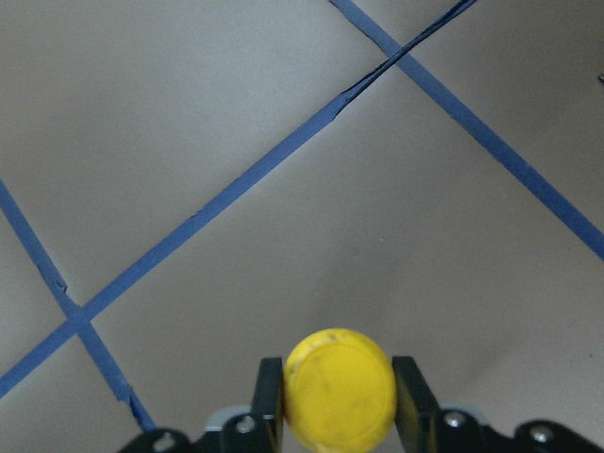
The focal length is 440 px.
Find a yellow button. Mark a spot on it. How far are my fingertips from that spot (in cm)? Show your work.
Where the fingertips would meet: at (336, 384), depth ≈ 16.0 cm
Yellow button: at (338, 377), depth ≈ 14.2 cm
Ahead = object depth − fingertip depth = 14.2 − 16.0 = -1.8 cm
Right of the fingertips ≈ -0.1 cm
Down from the fingertips ≈ -0.9 cm
Distance = √(ahead² + right² + down²) = √((-1.8)² + (-0.1)² + (-0.9)²) = 2.0 cm
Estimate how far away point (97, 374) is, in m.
0.24
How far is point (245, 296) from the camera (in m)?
0.24
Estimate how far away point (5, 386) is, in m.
0.25
